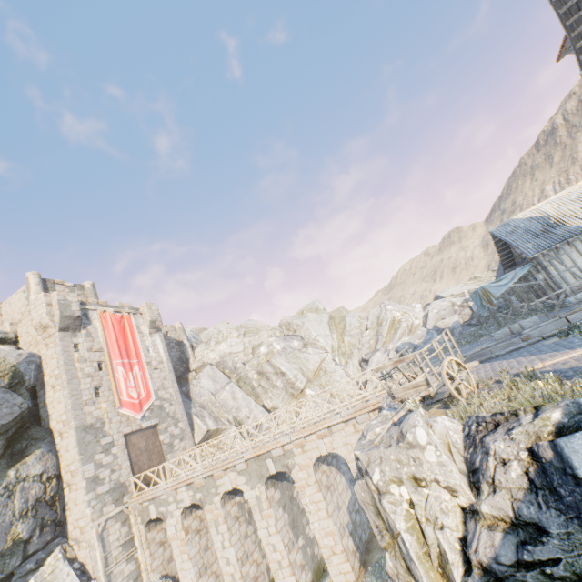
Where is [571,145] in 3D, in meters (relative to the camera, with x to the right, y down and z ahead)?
(72.67, -37.57, 75.38)

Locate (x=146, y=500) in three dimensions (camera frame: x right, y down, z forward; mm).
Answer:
(-8939, 12999, 18047)

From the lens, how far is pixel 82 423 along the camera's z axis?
18.3 meters

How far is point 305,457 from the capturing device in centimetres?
1478

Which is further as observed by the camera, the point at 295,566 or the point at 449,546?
the point at 295,566

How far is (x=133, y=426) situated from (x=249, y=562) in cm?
1165

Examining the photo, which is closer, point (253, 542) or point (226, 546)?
point (226, 546)

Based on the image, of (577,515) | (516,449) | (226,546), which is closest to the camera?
(577,515)

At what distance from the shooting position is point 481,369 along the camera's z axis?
35.0ft

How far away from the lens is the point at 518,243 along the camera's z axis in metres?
18.7

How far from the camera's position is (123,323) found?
24453 millimetres

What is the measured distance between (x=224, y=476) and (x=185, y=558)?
5405mm

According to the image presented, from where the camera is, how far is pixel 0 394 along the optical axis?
645 inches

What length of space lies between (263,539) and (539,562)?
51.6ft

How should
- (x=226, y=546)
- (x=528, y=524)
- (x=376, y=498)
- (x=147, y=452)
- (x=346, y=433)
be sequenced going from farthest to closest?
(x=147, y=452) → (x=226, y=546) → (x=346, y=433) → (x=376, y=498) → (x=528, y=524)

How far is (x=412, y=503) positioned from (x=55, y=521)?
21077 millimetres

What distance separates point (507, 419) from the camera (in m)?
4.64

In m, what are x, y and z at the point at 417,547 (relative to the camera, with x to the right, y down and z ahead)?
(2.07, 4.20, 4.75)

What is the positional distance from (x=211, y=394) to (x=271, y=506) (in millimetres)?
16610

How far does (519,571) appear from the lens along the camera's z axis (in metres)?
3.48

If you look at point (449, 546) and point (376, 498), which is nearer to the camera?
point (449, 546)

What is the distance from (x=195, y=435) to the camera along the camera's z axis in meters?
26.0

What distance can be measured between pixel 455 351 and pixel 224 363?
2468cm
